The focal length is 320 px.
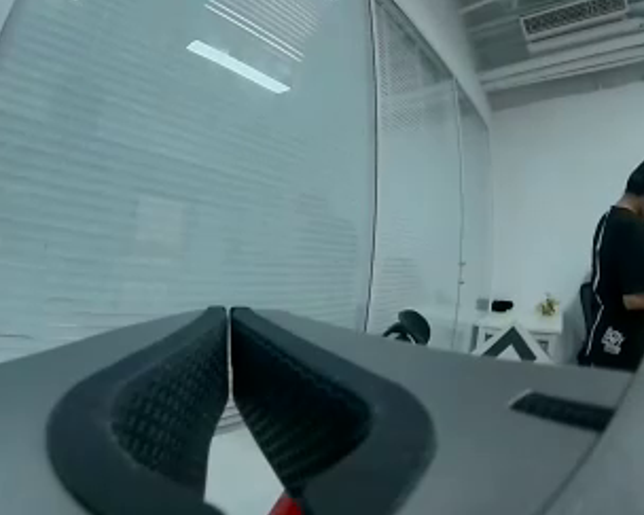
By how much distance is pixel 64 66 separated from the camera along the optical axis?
31.9 centimetres

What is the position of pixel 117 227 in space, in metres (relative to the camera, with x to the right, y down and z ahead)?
(-0.323, -0.032, 0.448)

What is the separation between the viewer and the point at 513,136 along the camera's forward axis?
106.18 inches

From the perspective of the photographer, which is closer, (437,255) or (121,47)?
(121,47)

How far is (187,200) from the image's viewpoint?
54.4cm

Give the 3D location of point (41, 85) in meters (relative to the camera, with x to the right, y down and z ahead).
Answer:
(-0.405, -0.232, 0.300)

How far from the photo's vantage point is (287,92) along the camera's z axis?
0.713m

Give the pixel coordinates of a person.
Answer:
[636, 265]

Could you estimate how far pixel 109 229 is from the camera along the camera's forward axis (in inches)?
17.22

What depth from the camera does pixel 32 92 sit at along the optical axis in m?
0.292

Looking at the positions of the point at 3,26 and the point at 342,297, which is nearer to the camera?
the point at 3,26

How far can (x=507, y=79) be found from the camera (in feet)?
8.026

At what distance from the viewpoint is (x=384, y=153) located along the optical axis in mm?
1094

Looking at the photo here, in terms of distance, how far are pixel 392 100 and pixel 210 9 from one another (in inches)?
32.44

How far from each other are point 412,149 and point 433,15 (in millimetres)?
1114

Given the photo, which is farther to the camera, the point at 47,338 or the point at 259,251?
the point at 259,251

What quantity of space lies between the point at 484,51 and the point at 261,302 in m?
3.227

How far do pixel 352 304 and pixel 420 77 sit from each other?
3.647 ft
